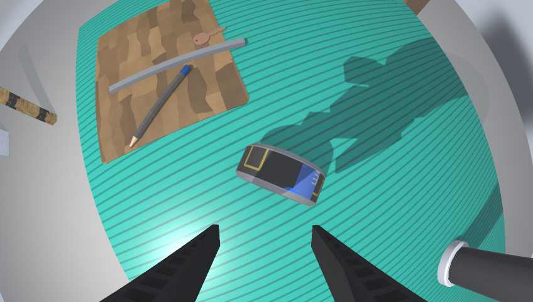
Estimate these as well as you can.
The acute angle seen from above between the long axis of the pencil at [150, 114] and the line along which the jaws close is 58°.
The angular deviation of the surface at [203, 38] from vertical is 89°.
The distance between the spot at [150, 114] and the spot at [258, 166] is 17 cm.
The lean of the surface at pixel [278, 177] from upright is 83°.
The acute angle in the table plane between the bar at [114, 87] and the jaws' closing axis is 19°.
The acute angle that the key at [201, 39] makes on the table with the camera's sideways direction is 32°.
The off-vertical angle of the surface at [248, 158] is 35°.
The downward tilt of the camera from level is 79°.
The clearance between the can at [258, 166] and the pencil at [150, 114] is 14 cm.
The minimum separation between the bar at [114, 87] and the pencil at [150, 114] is 1 cm.
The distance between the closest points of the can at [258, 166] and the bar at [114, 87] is 16 cm.
